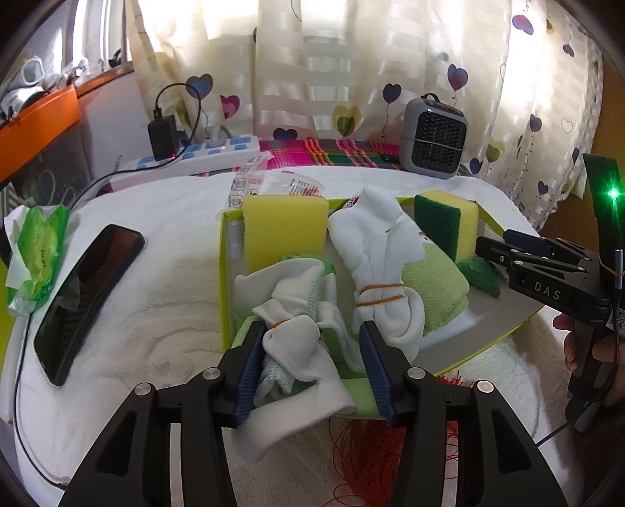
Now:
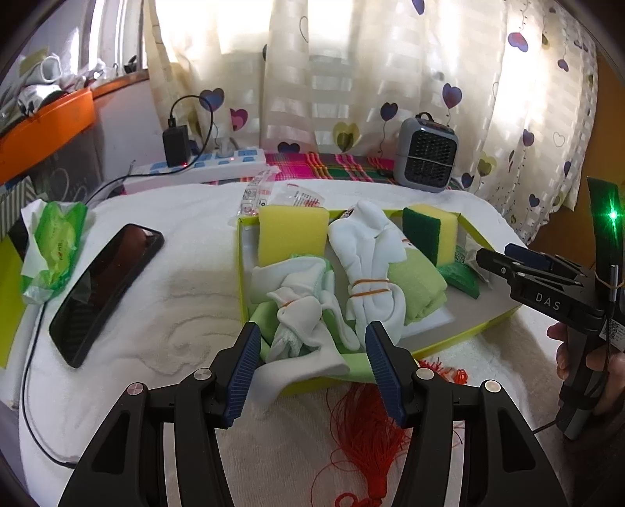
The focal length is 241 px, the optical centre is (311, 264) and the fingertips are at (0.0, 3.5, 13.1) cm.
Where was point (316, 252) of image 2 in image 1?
[313, 250]
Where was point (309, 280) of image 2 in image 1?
[303, 291]
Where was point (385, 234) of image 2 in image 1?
[399, 227]
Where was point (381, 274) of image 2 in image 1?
[395, 277]
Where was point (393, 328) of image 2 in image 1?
[411, 342]
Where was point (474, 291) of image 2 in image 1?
[494, 290]
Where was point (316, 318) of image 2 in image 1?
[312, 342]
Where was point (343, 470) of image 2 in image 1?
[348, 505]
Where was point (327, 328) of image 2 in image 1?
[328, 351]
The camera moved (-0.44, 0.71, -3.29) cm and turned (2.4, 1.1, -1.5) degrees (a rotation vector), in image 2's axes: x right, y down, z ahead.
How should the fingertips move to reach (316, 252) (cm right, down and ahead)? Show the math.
In image 1: (313, 250)
Lens distortion: small
With the camera's turn undone = (313, 250) rotated by (-2.4, -1.1, 1.5) degrees = (309, 260)
Parallax in y = 260 − 252 = 8 px, too small to triangulate
Estimated depth ≈ 17.6 cm
Right of the camera = (x − centre x) × depth ÷ focal length = (316 − 311) × 17.6 ÷ 241 = 0.4 cm
Down from the camera = (y − centre y) × depth ÷ focal length = (252 − 264) × 17.6 ÷ 241 = -0.9 cm
Offset = (right, down, depth) − fingertips = (0.4, -0.9, 17.6) − (0.0, 3.5, 13.1) = (0.4, -4.4, 4.5) cm
Between the fingers? no
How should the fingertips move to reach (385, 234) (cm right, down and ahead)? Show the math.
In image 1: (399, 227)
Lens distortion: small
With the camera's turn undone = (399, 227) rotated by (-2.4, -1.1, 1.5) degrees = (394, 240)
Parallax in x = 394 − 385 = 9 px, too small to triangulate
Estimated depth ≈ 16.3 cm
Right of the camera ≈ 5.2 cm
Down from the camera ≈ -2.1 cm
Offset = (right, down, depth) − fingertips = (5.2, -2.1, 16.3) − (0.0, 3.5, 13.1) = (5.2, -5.6, 3.2) cm
Between the fingers? no
